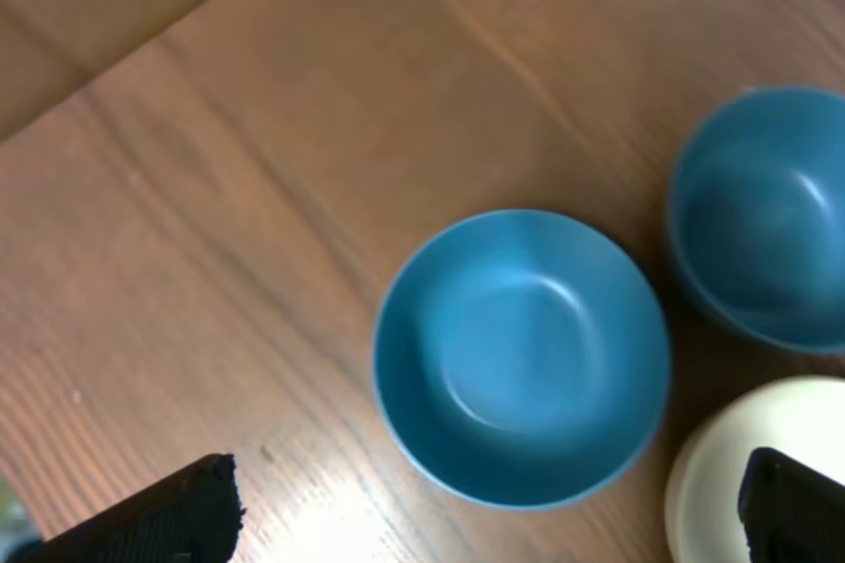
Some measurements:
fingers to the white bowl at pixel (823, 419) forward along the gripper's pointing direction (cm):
18.6
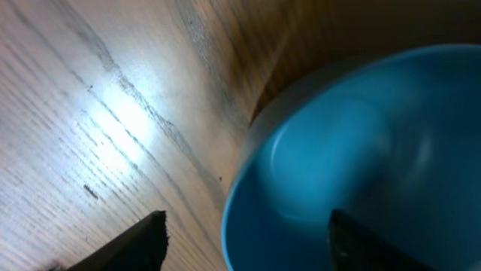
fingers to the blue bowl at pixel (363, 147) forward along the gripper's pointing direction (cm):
8.2
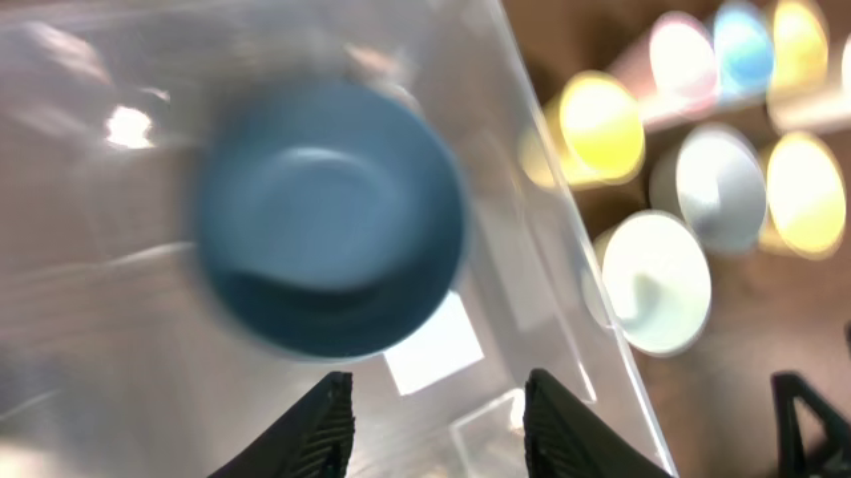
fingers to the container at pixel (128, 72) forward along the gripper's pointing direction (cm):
25.0
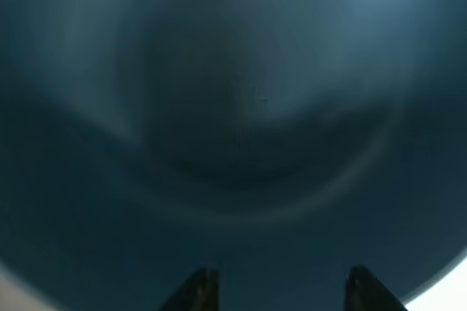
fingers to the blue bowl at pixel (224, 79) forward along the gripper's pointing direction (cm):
9.2
